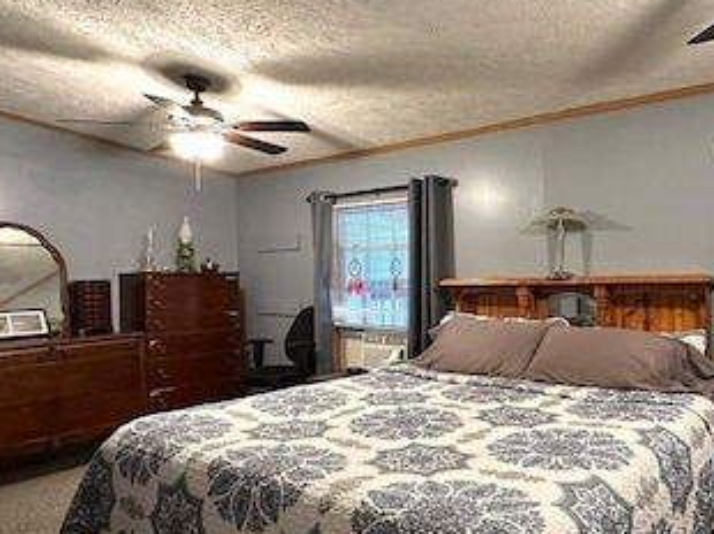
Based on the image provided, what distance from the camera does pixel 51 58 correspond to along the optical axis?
11.2 feet

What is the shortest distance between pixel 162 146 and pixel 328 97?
193cm

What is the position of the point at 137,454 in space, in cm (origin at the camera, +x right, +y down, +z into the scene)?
(-72, 65, 215)

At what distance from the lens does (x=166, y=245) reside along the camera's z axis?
17.4 feet

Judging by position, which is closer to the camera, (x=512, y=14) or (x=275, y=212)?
(x=512, y=14)

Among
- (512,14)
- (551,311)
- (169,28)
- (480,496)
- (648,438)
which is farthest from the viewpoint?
(551,311)

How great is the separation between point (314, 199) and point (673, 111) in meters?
2.83

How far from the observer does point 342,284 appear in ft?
16.1

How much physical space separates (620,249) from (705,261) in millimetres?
478

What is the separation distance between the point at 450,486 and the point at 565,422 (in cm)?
75

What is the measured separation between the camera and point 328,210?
191 inches

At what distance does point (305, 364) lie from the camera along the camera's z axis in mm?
4937

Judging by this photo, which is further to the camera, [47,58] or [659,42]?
[47,58]

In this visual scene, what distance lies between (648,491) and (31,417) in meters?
3.69

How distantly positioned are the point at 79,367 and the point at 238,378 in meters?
1.27

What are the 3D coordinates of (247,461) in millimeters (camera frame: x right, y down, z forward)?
(-305, 590, 1834)

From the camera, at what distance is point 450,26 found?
2.53 metres

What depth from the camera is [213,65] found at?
3225 mm

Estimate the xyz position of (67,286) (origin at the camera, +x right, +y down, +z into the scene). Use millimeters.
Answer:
(-2002, 148, 4651)

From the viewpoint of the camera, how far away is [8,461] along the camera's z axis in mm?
4378

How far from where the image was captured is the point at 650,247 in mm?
3046

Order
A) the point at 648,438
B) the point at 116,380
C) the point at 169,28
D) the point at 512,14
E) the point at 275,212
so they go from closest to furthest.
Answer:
the point at 648,438 → the point at 512,14 → the point at 169,28 → the point at 116,380 → the point at 275,212

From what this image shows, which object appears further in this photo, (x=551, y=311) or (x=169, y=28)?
(x=551, y=311)
